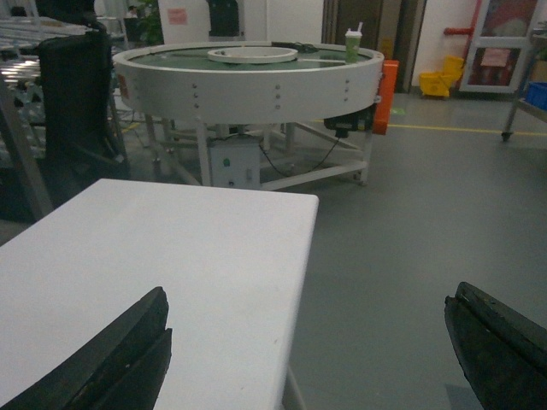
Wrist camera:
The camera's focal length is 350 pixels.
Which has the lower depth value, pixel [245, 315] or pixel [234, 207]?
Pixel [245, 315], by the look of it.
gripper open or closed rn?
The gripper is open.
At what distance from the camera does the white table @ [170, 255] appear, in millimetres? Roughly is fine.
544 mm.
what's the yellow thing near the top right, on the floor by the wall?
It's a yellow mop bucket.
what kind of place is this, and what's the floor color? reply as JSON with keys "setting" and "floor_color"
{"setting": "indoor industrial workspace", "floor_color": "gray"}
